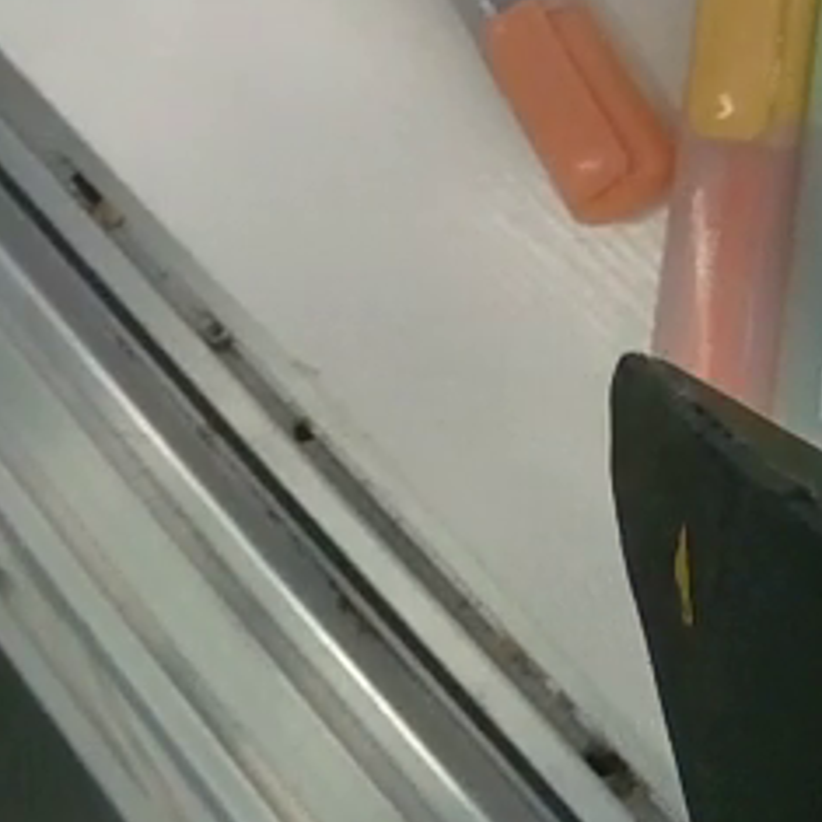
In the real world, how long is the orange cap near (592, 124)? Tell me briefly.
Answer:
Roughly 4.8 cm at its longest.
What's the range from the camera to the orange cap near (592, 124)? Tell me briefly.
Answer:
27.1 cm from the camera.
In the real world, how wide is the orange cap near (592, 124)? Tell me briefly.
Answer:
2.4 cm or so.
